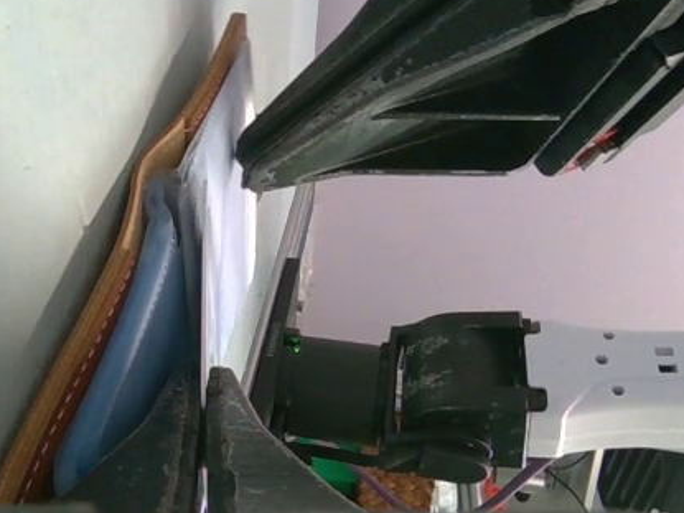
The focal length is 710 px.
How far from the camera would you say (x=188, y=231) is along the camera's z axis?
144mm

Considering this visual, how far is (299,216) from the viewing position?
1.792 ft

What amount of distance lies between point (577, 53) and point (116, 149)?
11.6 cm

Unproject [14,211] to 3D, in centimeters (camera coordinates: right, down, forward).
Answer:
(-4.4, -0.6, 9.0)

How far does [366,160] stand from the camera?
0.200 m

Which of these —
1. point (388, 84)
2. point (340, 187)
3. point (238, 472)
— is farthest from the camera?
point (340, 187)

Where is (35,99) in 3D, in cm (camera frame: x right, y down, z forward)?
(-4.3, -2.2, 9.4)

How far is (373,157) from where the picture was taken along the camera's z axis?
0.200m

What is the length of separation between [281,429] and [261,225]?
130 mm

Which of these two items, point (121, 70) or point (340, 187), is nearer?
point (121, 70)

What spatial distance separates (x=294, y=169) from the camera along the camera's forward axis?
7.29 inches

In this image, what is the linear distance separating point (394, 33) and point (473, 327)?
0.272m

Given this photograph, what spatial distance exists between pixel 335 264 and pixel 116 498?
689 mm

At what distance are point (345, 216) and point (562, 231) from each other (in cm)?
20.7

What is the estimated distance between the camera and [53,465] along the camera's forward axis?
0.098 meters

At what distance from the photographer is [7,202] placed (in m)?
0.088

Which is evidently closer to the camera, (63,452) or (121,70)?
(63,452)

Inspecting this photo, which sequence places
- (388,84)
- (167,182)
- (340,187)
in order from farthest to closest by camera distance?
(340,187), (388,84), (167,182)

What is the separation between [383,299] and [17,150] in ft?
2.297

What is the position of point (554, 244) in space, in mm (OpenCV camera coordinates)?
(201, -10, 737)

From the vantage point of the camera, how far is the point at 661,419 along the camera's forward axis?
382 millimetres

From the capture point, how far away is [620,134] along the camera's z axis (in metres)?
0.207

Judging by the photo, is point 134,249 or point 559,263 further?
point 559,263
